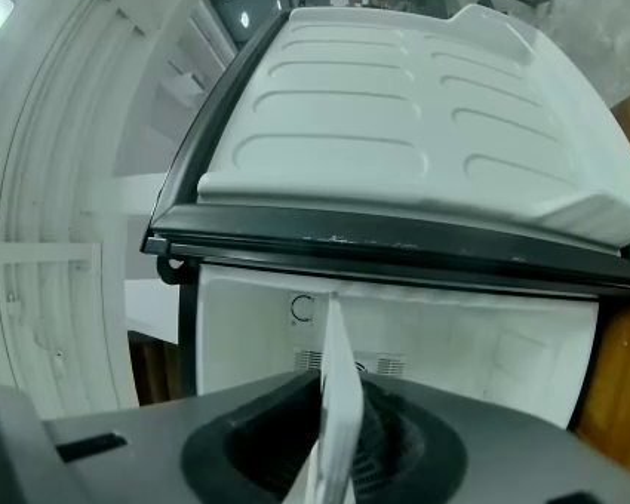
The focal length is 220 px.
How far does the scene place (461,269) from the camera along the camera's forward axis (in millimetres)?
125

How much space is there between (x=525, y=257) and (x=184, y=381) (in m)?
0.310

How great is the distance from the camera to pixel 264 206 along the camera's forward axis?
0.460ft

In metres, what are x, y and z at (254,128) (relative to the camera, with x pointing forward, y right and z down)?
(0.175, -0.052, -0.105)

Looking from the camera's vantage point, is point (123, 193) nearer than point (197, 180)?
No

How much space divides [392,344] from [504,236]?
293 millimetres

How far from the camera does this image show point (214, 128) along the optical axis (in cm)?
17.7

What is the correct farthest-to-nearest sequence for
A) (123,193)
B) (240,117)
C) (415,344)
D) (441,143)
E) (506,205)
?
(123,193) → (415,344) → (240,117) → (441,143) → (506,205)

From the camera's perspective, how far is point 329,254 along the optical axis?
0.136 metres

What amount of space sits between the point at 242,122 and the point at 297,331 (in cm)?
32.7

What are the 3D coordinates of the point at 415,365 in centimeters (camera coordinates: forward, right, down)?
(34.7, 17.8, 20.1)

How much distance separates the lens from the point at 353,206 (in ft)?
0.450

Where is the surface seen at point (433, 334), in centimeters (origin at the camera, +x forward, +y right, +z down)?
(34.4, 20.6, 14.2)

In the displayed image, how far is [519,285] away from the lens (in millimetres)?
122

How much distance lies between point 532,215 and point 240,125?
0.238m

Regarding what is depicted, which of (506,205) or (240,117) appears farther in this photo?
(240,117)

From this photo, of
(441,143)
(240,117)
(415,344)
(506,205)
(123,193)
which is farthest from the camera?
(123,193)

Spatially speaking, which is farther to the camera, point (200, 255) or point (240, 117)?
point (240, 117)

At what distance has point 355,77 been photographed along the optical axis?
188mm

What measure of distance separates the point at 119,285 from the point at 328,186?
1.980 meters

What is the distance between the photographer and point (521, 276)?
0.118 metres

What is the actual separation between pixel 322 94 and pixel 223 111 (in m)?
0.093

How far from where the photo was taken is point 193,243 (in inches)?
5.92
